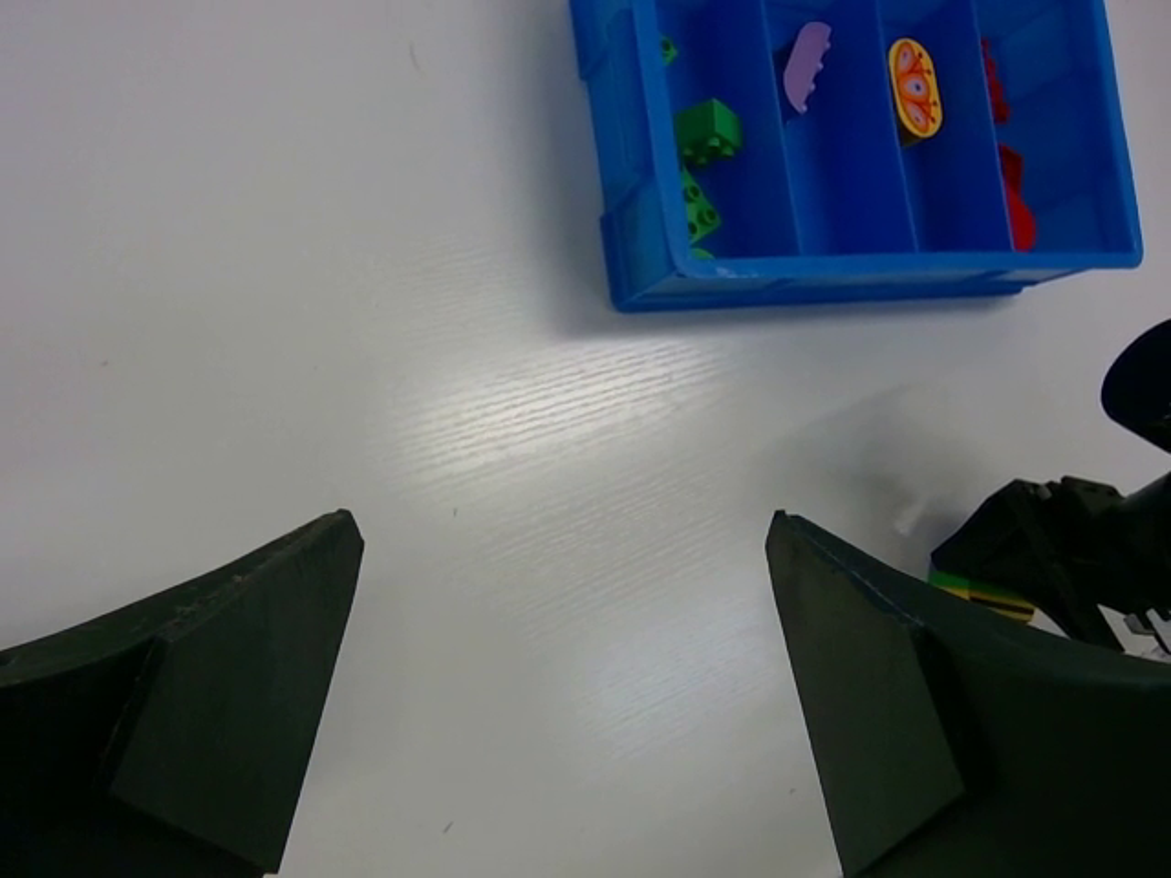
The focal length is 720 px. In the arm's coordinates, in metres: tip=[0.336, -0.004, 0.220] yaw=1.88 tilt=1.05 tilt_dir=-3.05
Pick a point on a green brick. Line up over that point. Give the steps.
Green brick: at (709, 132)
Where the gripper would land: (422, 535)
Offset right in the image ≈ 0.140 m
Offset up in the image ≈ 0.214 m
Image right, in the arm's axes = (cos(yaw), sin(yaw)) = (cos(1.88), sin(1.88)) = (-0.304, 0.953)
Image up, in the arm's axes = (-sin(yaw), cos(yaw)) = (-0.953, -0.304)
Move = offset right × image right + offset up × image up = 0.140 × (-0.304, 0.953) + 0.214 × (-0.953, -0.304) = (-0.247, 0.068) m
Target = tip + move = (0.336, -0.004) + (-0.247, 0.068) = (0.089, 0.064) m
Distance to move = √((-0.247)² + 0.068²) = 0.256 m
Lined up to begin with (within 0.02 m)? 0.256 ≥ 0.02, so no
